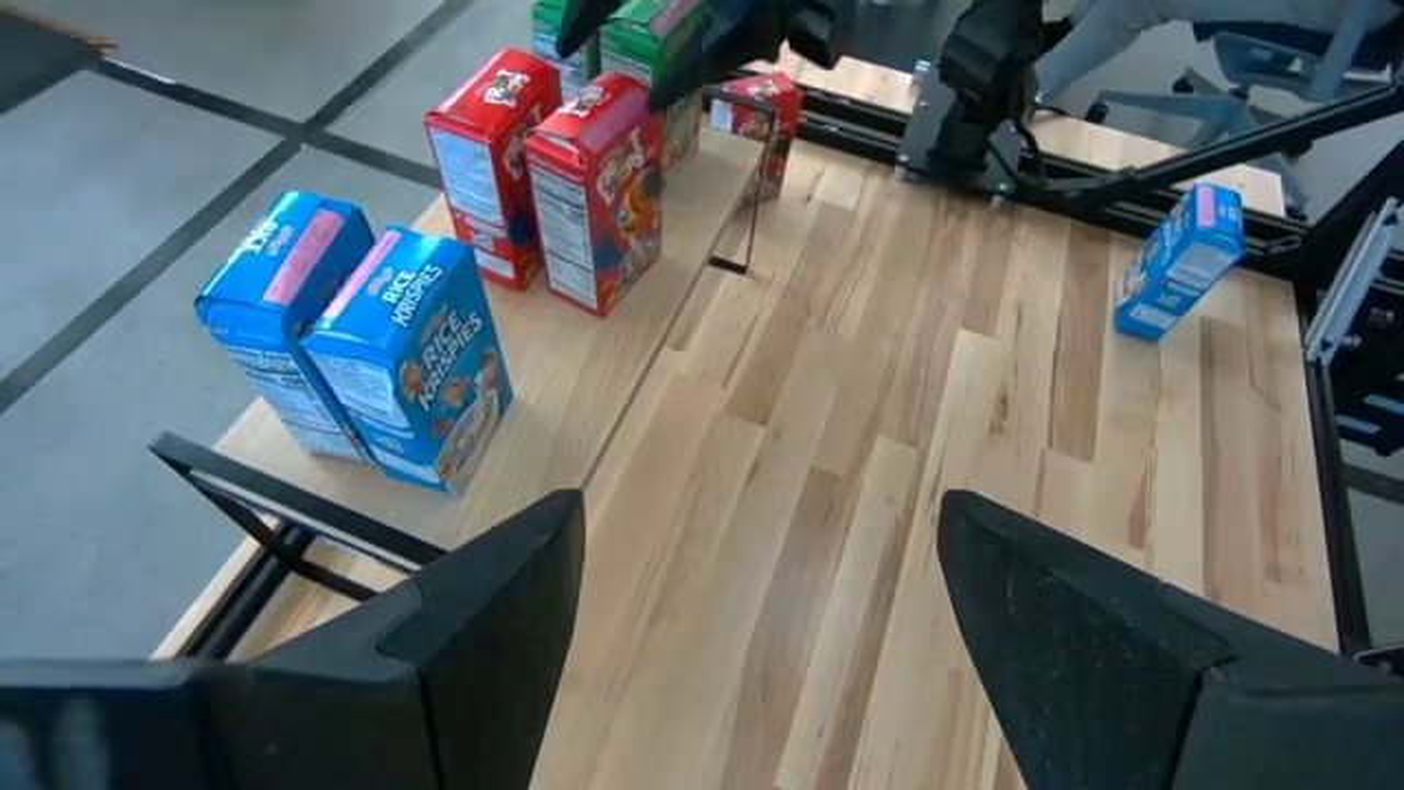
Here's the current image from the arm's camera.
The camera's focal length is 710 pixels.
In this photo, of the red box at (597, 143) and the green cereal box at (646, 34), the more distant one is the green cereal box.
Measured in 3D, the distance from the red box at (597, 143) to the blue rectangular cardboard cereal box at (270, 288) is 165 mm.
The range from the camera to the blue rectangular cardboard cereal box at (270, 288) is 293 mm.
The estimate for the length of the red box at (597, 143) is 130 mm.
